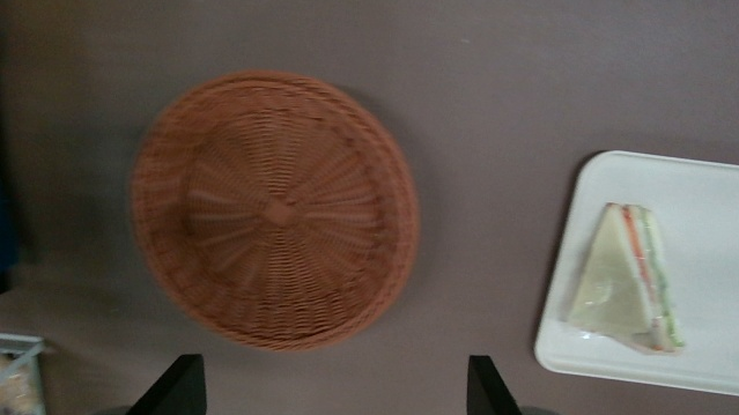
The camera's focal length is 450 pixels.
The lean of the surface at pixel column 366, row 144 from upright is 33 deg.
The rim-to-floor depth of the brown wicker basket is 4.4 cm.
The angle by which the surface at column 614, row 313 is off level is 1 deg.
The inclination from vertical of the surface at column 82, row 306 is 90 deg.
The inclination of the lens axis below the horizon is 73 deg.
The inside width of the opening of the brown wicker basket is 27.5 cm.
